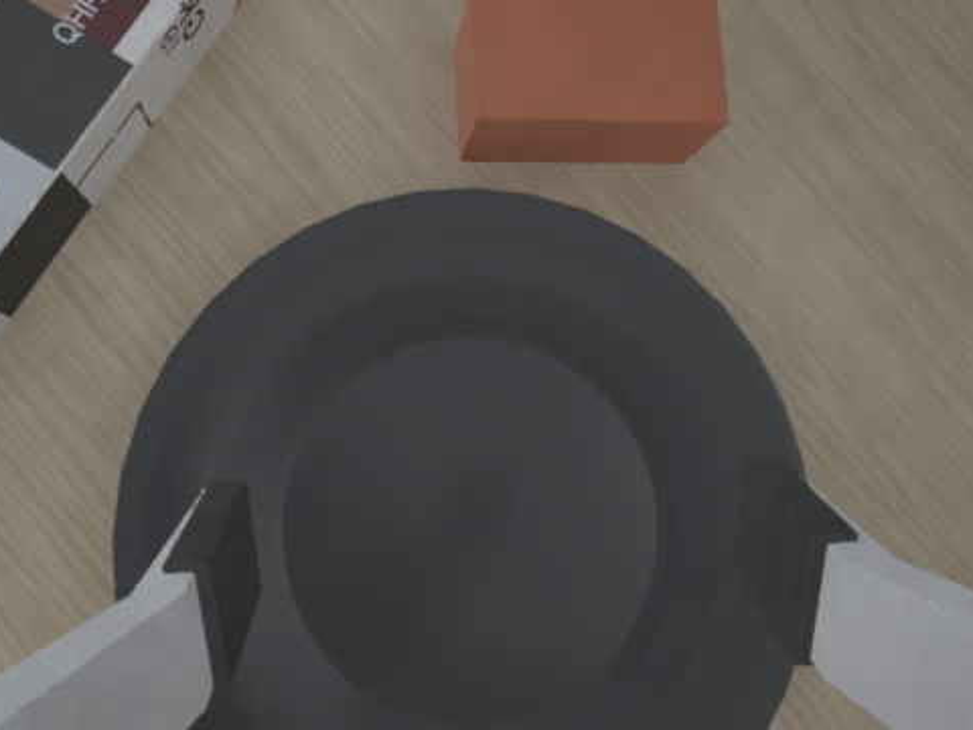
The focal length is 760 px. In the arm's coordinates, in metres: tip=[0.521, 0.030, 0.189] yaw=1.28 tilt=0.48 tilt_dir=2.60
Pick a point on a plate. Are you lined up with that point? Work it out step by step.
Plate: at (473, 475)
Going straight down, the gripper lands at: (423, 500)
Offset right in the picture: about 0.016 m
Offset up in the picture: about 0.008 m
Picture right, in the arm's axes = (cos(yaw), sin(yaw)) = (cos(1.28), sin(1.28)) = (0.287, 0.958)
Picture up, in the arm's axes = (-sin(yaw), cos(yaw)) = (-0.958, 0.287)
Move = offset right * picture right + offset up * picture up = 0.016 * (0.287, 0.958) + 0.008 * (-0.958, 0.287) = (-0.003, 0.018) m
New position = tip + move = (0.521, 0.030) + (-0.003, 0.018) = (0.518, 0.048) m
Length of the move = sqrt((-0.003)^2 + 0.018^2) = 0.018 m
Lined up (within 0.02 m)? 0.018 < 0.02, so yes
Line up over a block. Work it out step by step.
Block: at (588, 80)
Going straight down, the gripper lands at: (423, 500)
Offset right in the picture: about 0.054 m
Offset up in the picture: about 0.130 m
Picture right, in the arm's axes = (cos(yaw), sin(yaw)) = (cos(1.28), sin(1.28)) = (0.287, 0.958)
Picture up, in the arm's axes = (-sin(yaw), cos(yaw)) = (-0.958, 0.287)
Move = offset right * picture right + offset up * picture up = 0.054 * (0.287, 0.958) + 0.130 * (-0.958, 0.287) = (-0.109, 0.089) m
New position = tip + move = (0.521, 0.030) + (-0.109, 0.089) = (0.412, 0.119) m
Length of the move = sqrt((-0.109)^2 + 0.089^2) = 0.141 m
Lined up before moving (within 0.02 m)? 0.141 >= 0.02, so no
